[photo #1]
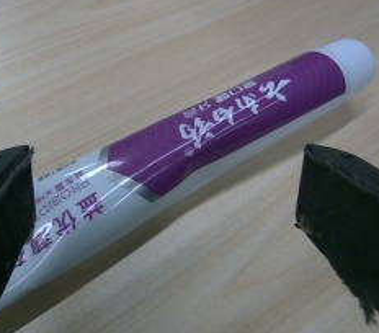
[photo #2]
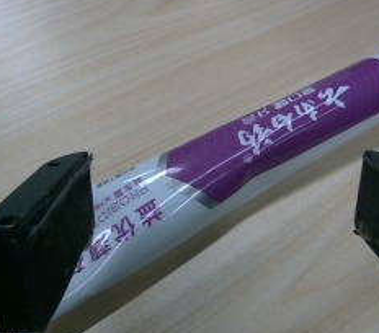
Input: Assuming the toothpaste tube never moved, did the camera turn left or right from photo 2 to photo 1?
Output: right
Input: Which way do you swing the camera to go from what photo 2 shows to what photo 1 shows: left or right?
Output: right
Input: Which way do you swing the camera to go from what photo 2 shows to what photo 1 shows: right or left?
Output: right
